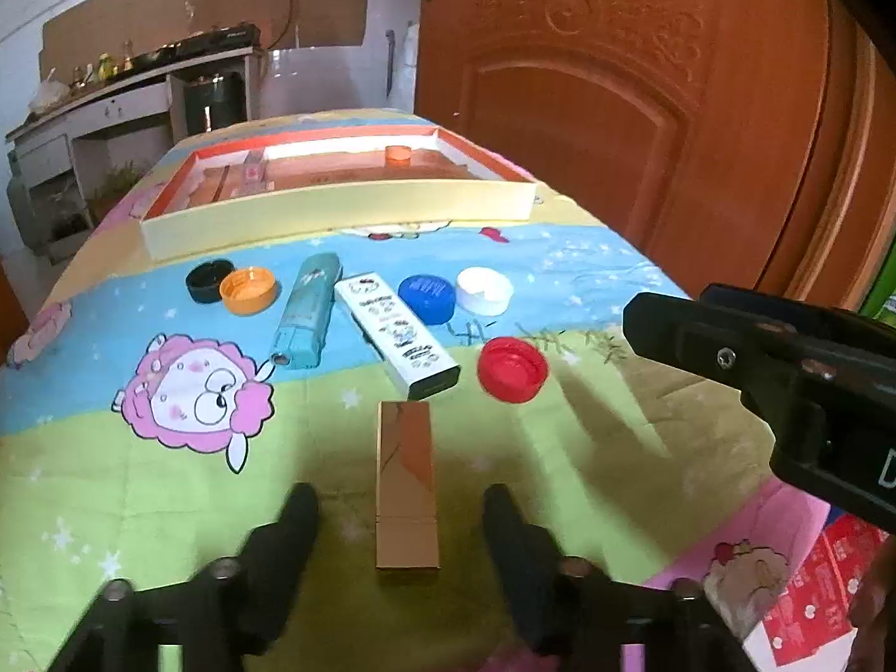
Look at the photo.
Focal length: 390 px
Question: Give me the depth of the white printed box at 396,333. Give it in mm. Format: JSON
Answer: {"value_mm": 169}

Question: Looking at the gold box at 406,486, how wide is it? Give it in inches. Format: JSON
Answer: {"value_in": 0.7}

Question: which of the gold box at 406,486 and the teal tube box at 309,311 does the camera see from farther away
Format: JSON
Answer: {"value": "teal tube box"}

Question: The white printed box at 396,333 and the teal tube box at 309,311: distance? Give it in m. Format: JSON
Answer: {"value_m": 0.043}

